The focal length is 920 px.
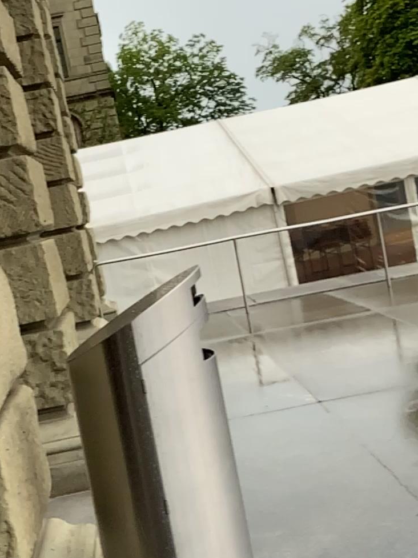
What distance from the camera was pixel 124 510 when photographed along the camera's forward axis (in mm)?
2965

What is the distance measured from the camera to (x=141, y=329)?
284cm

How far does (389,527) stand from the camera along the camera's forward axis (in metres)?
3.87

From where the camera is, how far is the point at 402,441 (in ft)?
16.3

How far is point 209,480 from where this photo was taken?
2964 millimetres

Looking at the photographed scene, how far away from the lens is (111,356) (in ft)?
9.31

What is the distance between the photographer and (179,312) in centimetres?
292

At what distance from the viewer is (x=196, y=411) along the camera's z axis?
9.62ft
